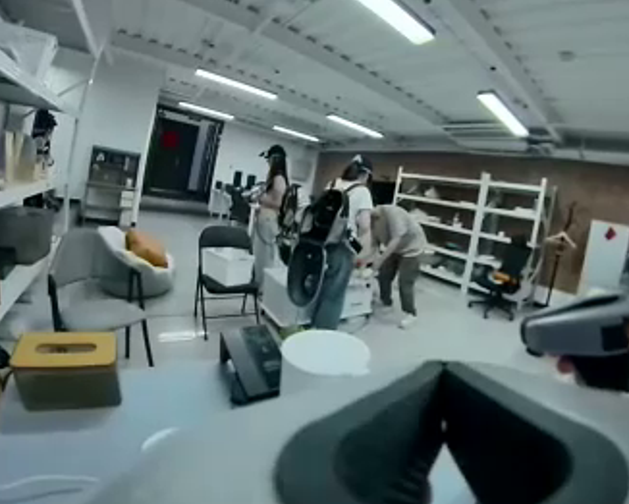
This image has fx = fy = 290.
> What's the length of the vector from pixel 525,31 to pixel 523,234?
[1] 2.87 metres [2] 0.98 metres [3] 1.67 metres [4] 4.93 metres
[1] 2.87 metres
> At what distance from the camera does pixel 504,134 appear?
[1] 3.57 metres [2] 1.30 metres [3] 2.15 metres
[1] 3.57 metres
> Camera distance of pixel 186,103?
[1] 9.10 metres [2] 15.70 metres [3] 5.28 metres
[3] 5.28 metres
